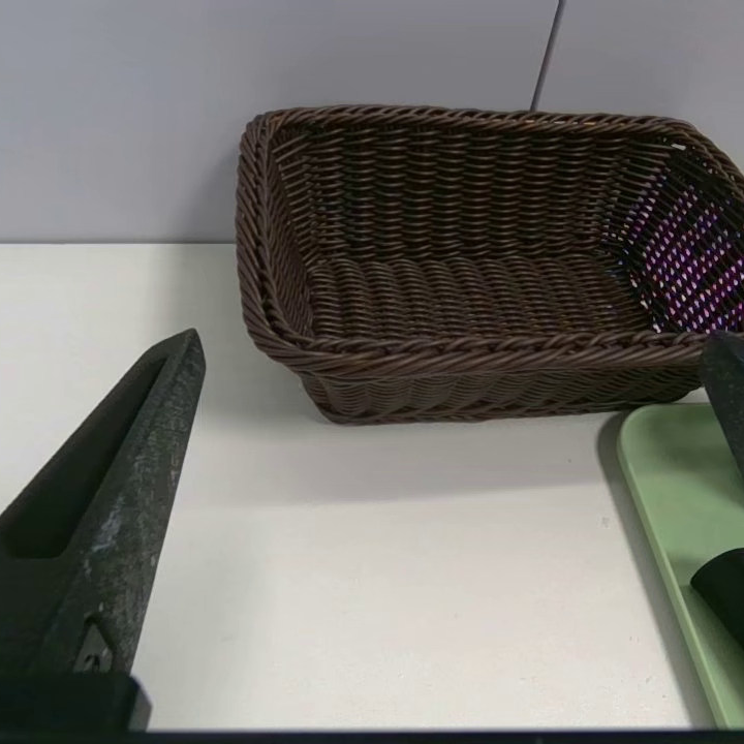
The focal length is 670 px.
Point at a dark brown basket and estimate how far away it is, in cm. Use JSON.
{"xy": [523, 357], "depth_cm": 29.7}
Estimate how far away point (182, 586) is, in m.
0.315
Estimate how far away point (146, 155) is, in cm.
41.5
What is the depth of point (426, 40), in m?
0.381
